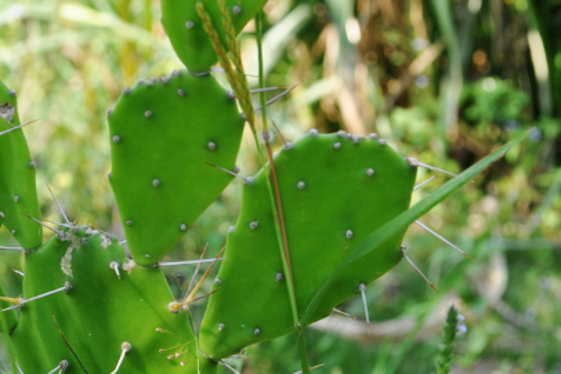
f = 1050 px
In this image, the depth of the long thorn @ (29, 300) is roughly 71.4 cm.
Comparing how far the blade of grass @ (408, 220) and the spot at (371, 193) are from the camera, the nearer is the blade of grass @ (408, 220).
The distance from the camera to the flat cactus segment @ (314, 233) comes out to 69.4 cm.
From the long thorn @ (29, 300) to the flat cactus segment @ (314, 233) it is 19.8 cm.
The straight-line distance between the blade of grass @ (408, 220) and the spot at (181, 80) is 18.5 cm.
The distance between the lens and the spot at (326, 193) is 69.3 cm.
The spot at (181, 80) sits 69.4 cm from the camera.
